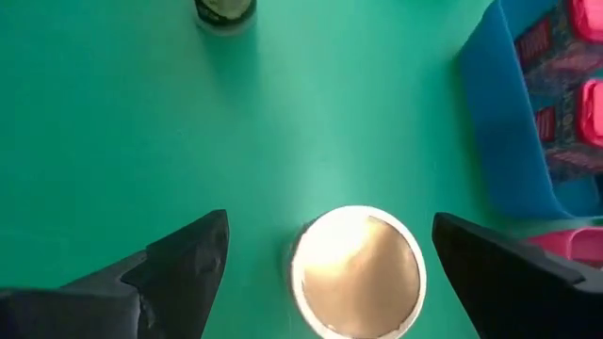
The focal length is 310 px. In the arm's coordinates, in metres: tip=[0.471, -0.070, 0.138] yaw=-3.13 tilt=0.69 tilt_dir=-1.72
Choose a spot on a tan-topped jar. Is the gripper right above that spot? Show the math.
Tan-topped jar: at (356, 271)
Going straight down, the gripper lands at: (322, 232)
Error right in the picture ≈ 0.015 m
Error up in the picture ≈ -0.016 m
Picture right, in the arm's axes = (cos(yaw), sin(yaw)) = (cos(-3.13), sin(-3.13)) = (-1.000, -0.012)
Picture up, in the arm's axes = (-sin(yaw), cos(yaw)) = (0.012, -1.000)
Move = error right × picture right + error up × picture up = 0.015 × (-1.000, -0.012) + (-0.016) × (0.012, -1.000) = (-0.015, 0.016) m
New position = tip + move = (0.471, -0.070) + (-0.015, 0.016) = (0.456, -0.054) m
Distance to move = √((-0.015)² + 0.016²) = 0.022 m
Lined up (within 0.02 m)? 0.022 ≥ 0.02, so no
